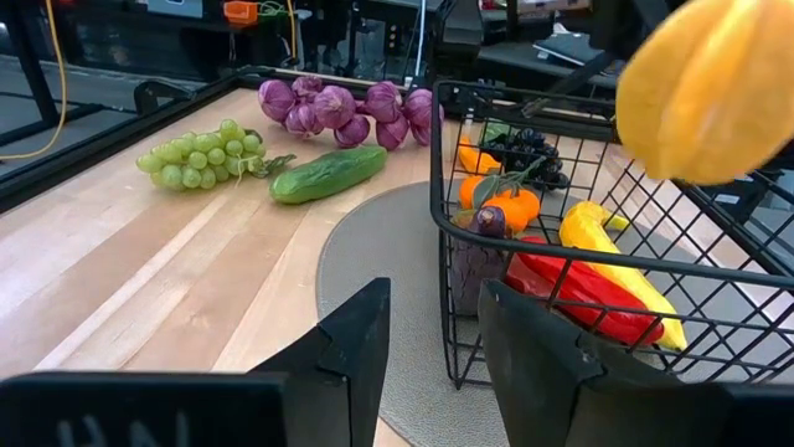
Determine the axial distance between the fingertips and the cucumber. Around 337 millimeters to go.
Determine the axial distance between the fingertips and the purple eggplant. Around 151 millimeters to go.
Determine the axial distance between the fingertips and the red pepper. Around 180 millimeters to go.
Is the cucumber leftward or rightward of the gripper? Left, that's it.
